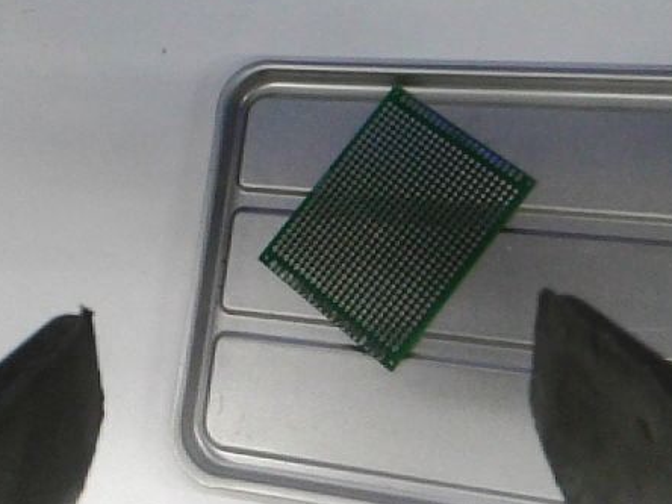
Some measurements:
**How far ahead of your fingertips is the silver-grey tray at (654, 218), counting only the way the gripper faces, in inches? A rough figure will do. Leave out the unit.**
5

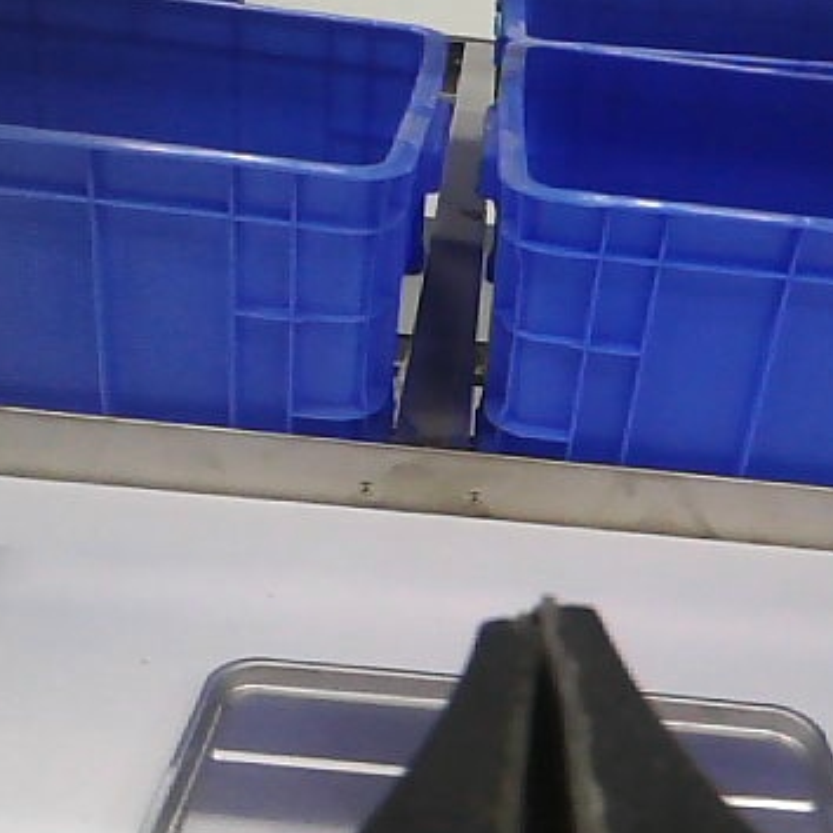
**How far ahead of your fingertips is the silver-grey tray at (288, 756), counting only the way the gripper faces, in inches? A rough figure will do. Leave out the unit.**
10

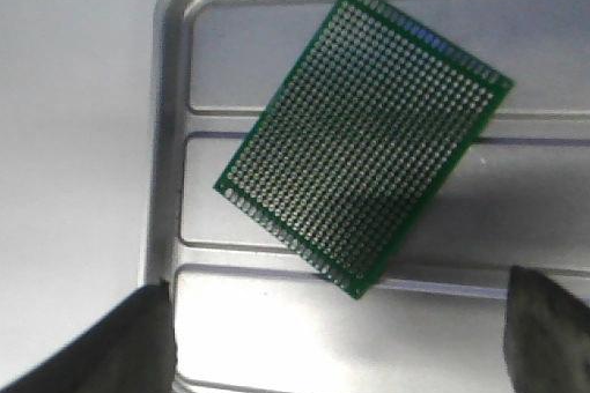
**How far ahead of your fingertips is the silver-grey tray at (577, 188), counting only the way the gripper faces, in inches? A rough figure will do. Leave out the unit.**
2

